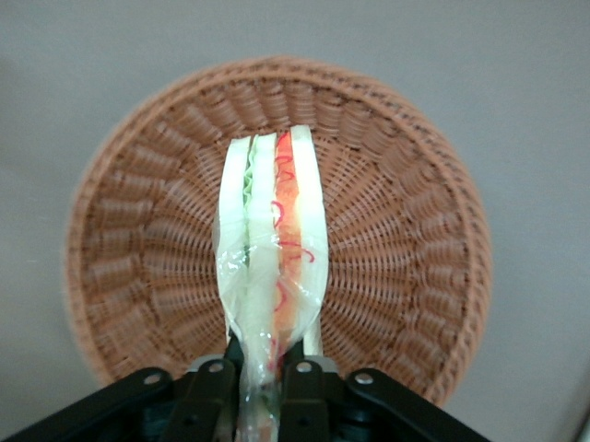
Quick check: how far is the sandwich at [275, 258] from the basket at [387, 230]? I need it in millimeters. A rough figure will do. Close to 155 mm.
Camera-wise, the sandwich at [275, 258] or the basket at [387, 230], which is closer? Should be the sandwich.
In three-dimensional space, how far apart are the spot at [33, 264] and the spot at [108, 401]? I need it in millimeters. A rough figure will do. Approximately 268 mm.
depth check: the spot at [359, 31] beyond the spot at [389, 135]? (yes/no) yes
